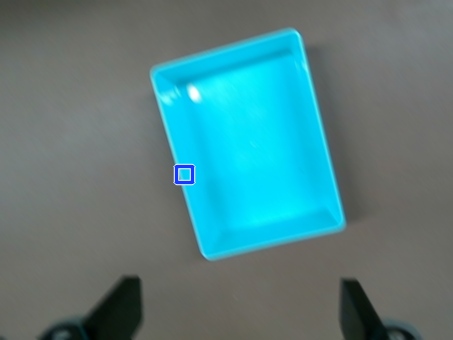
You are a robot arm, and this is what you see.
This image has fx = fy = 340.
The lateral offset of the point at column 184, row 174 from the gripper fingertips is 12.0 cm to the left.
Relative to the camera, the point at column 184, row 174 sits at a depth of 56.3 cm.
